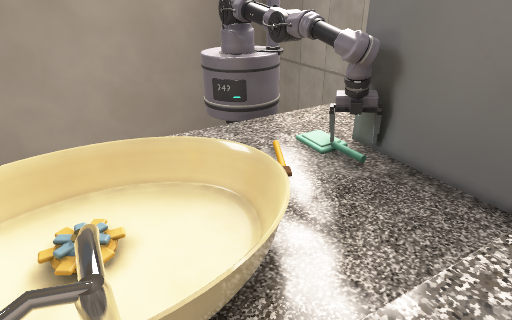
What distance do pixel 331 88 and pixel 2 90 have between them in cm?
220.8

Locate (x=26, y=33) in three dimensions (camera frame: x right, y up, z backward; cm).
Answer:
(-147.1, 81.1, -208.5)

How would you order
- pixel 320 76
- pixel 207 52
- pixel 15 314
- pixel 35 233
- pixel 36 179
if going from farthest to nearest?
pixel 320 76, pixel 207 52, pixel 36 179, pixel 35 233, pixel 15 314

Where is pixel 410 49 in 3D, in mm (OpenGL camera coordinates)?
(384, 275, -809)

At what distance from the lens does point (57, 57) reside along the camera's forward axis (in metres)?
2.215

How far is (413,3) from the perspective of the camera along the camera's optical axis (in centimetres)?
77.5

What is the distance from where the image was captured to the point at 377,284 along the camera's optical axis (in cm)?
53.2

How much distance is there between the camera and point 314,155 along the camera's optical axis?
96.1 centimetres

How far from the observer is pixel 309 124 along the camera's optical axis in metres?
1.191

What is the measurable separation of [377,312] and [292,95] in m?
2.586

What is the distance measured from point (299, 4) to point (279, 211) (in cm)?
225.2

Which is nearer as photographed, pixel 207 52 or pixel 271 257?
pixel 271 257

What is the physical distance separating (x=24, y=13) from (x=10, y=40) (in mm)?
193

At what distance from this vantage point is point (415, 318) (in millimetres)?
252

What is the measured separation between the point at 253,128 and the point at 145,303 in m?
0.764

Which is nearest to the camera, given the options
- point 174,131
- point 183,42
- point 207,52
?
point 207,52

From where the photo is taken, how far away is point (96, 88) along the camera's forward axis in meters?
2.405

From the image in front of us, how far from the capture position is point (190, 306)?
37.5cm

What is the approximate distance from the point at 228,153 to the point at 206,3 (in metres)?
2.183

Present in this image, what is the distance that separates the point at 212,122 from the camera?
2.979 meters

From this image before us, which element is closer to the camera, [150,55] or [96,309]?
[96,309]

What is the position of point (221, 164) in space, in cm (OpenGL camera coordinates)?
(-8.2, -1.1, -77.2)

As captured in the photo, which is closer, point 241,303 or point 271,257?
point 241,303
